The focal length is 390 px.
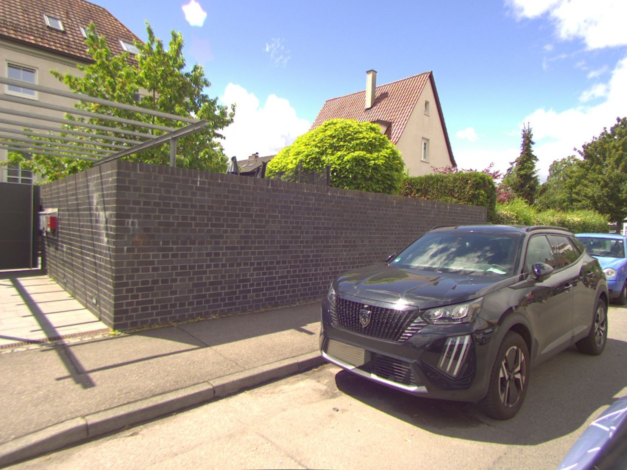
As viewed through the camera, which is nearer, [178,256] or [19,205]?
[178,256]

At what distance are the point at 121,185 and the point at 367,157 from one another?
242 inches

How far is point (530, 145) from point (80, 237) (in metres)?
21.4

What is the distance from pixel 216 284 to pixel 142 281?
107cm

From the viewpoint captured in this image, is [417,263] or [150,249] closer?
[417,263]

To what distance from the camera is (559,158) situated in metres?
82.7

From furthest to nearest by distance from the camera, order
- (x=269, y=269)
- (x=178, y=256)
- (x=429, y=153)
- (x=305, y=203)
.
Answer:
(x=429, y=153) → (x=305, y=203) → (x=269, y=269) → (x=178, y=256)

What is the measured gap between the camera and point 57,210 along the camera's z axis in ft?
23.5

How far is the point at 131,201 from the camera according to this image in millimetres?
4590

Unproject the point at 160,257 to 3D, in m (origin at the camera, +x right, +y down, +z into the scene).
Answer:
(-1.97, 0.27, 4.89)

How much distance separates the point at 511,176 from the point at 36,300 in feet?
72.3

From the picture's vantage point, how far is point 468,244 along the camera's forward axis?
17.0 feet

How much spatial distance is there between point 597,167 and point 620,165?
1350mm

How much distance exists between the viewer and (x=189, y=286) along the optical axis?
5.18 metres

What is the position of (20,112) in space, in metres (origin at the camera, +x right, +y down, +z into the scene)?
(-4.14, -1.66, 5.26)

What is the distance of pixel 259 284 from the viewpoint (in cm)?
600

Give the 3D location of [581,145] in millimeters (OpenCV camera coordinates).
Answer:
(20241, -6506, 30564)

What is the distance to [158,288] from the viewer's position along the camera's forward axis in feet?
15.9

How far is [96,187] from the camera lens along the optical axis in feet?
16.9

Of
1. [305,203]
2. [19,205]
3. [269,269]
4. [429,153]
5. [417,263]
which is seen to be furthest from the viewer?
[429,153]

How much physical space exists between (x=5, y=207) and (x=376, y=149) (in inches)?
336

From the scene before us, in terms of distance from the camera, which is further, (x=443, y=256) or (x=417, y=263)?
(x=443, y=256)

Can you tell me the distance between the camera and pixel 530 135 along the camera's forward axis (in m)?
20.6
